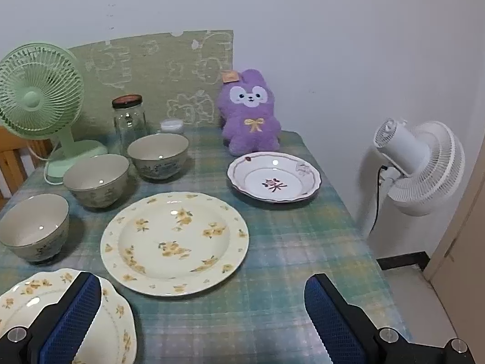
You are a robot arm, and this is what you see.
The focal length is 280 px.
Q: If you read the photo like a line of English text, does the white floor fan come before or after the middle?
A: after
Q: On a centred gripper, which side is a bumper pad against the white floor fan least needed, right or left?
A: left
